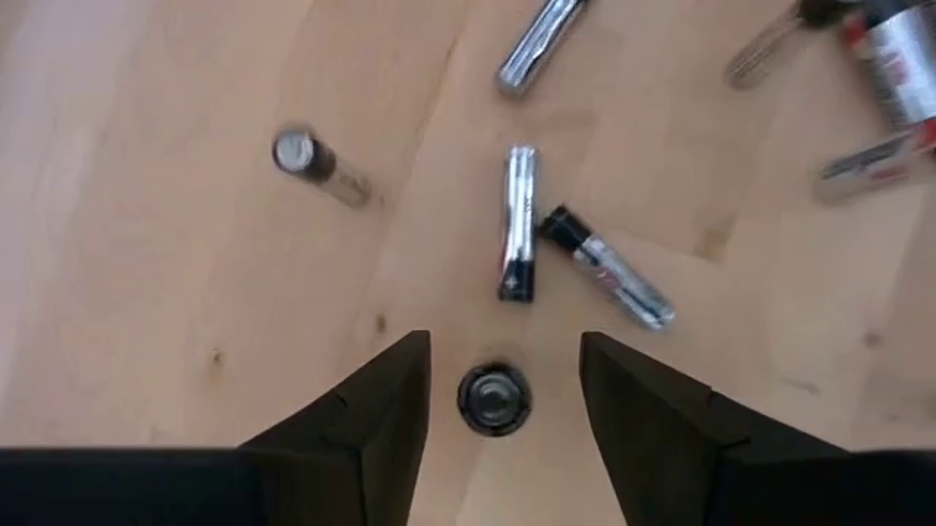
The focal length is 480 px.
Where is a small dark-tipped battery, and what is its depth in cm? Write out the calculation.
Pixel: (518, 265)
Opposite edges: (515, 301), (525, 147)
Apparent span = sqrt((525 - 515)**2 + (301 - 147)**2) = 154 px
Real span ~ 4.3 cm
Depth = focal length * real span / apparent span = 480 * 4.3 / 154 = 13.4 cm
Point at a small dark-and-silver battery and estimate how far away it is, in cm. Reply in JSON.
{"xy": [307, 159], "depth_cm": 9.8}
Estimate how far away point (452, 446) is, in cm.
13.7
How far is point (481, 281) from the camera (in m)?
0.14
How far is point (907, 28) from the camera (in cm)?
12.3
